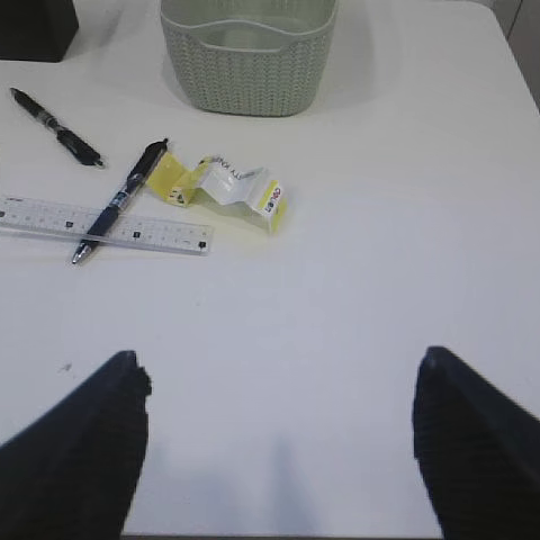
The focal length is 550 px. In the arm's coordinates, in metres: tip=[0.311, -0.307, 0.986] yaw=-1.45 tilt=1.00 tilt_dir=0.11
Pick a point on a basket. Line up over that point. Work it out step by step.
Basket: pixel (249, 56)
Spot straight below the gripper: (261, 513)
Offset right in the image ≈ -0.012 m
Offset up in the image ≈ 0.342 m
Image right, in the arm's axes = (cos(yaw), sin(yaw)) = (cos(-1.45), sin(-1.45)) = (0.121, -0.993)
Image up, in the arm's axes = (-sin(yaw), cos(yaw)) = (0.993, 0.121)
Move = offset right * image right + offset up * image up = -0.012 * (0.121, -0.993) + 0.342 * (0.993, 0.121) = (0.338, 0.053) m
Target = tip + move = (0.311, -0.307) + (0.338, 0.053) = (0.649, -0.254) m
Length of the move = sqrt(0.338^2 + 0.053^2) = 0.342 m
Lined up before the move (within 0.02 m)? 0.342 >= 0.02, so no
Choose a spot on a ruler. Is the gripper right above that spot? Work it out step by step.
Ruler: pixel (44, 218)
Spot straight below the gripper: (261, 513)
Offset right in the image ≈ -0.164 m
Offset up in the image ≈ 0.204 m
Image right, in the arm's axes = (cos(yaw), sin(yaw)) = (cos(-1.45), sin(-1.45)) = (0.121, -0.993)
Image up, in the arm's axes = (-sin(yaw), cos(yaw)) = (0.993, 0.121)
Move = offset right * image right + offset up * image up = -0.164 * (0.121, -0.993) + 0.204 * (0.993, 0.121) = (0.183, 0.188) m
Target = tip + move = (0.311, -0.307) + (0.183, 0.188) = (0.494, -0.119) m
Length of the move = sqrt(0.183^2 + 0.188^2) = 0.262 m
Lined up (within 0.02 m)? 0.262 >= 0.02, so no
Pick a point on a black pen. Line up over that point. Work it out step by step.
Black pen: pixel (69, 140)
Spot straight below the gripper: (261, 513)
Offset right in the image ≈ -0.169 m
Offset up in the image ≈ 0.303 m
Image right, in the arm's axes = (cos(yaw), sin(yaw)) = (cos(-1.45), sin(-1.45)) = (0.121, -0.993)
Image up, in the arm's axes = (-sin(yaw), cos(yaw)) = (0.993, 0.121)
Move = offset right * image right + offset up * image up = -0.169 * (0.121, -0.993) + 0.303 * (0.993, 0.121) = (0.280, 0.204) m
Target = tip + move = (0.311, -0.307) + (0.280, 0.204) = (0.591, -0.103) m
Length of the move = sqrt(0.280^2 + 0.204^2) = 0.346 m
Lined up before the move (within 0.02 m)? 0.346 >= 0.02, so no
